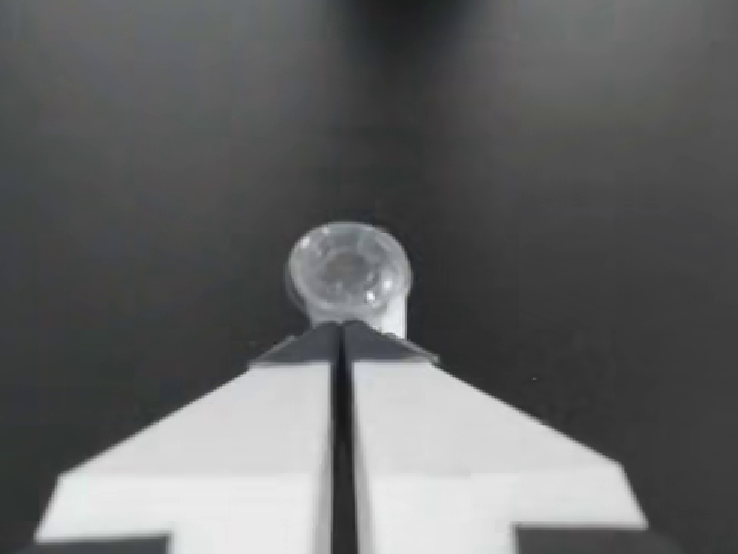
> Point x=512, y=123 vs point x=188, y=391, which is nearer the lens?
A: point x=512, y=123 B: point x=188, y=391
B
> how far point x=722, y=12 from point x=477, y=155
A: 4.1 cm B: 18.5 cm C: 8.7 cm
B
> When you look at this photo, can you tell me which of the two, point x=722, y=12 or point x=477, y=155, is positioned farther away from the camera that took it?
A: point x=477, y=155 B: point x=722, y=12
B
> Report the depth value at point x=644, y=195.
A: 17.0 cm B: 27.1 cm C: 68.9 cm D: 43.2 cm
D
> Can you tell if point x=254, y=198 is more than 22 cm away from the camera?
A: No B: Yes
B
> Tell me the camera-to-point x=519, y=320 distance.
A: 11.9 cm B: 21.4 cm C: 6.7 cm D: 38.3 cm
D
